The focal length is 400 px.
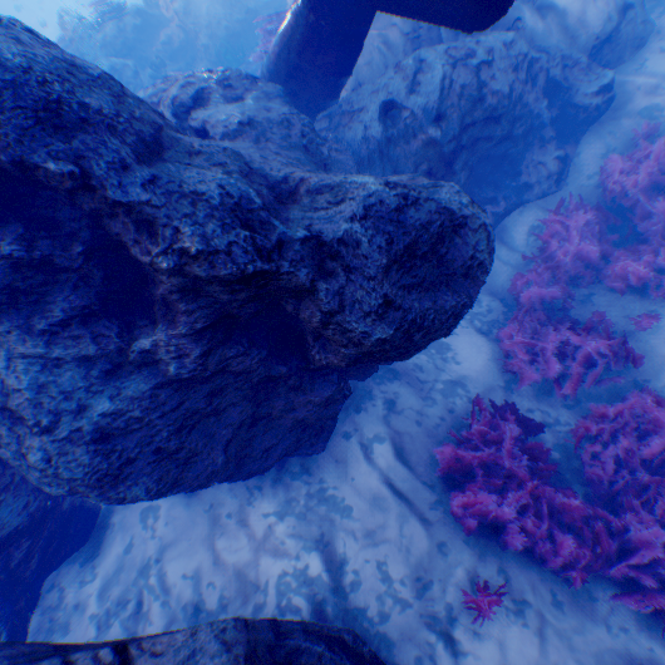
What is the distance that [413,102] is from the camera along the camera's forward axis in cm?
658

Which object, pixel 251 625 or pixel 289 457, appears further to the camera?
pixel 289 457

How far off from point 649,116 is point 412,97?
539 cm

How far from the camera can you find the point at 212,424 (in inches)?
180

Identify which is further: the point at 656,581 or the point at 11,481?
the point at 11,481

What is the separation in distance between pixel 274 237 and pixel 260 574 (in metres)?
4.09

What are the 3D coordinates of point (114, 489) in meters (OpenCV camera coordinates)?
(-2.16, 1.57, 4.20)

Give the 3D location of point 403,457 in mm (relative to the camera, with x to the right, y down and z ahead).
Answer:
(1039, 1796, 5762)

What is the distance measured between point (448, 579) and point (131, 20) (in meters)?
19.2

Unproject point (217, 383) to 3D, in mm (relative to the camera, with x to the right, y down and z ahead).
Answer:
(-1208, 538, 4388)

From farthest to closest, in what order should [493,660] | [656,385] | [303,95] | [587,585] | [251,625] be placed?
1. [303,95]
2. [656,385]
3. [587,585]
4. [493,660]
5. [251,625]

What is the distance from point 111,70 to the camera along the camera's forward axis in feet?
43.0

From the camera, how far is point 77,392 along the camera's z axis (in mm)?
4093

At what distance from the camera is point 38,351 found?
13.1ft

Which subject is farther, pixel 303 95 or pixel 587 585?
pixel 303 95

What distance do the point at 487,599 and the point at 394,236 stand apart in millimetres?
3931

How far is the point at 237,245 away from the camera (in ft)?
11.1

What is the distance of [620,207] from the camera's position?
761 centimetres

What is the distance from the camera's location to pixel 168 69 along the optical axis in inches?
564

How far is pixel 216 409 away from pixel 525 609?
4.02 meters

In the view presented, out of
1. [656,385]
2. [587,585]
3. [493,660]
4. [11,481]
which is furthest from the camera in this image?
[656,385]

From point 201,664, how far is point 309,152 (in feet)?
19.6

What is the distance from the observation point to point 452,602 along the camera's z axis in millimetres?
4402
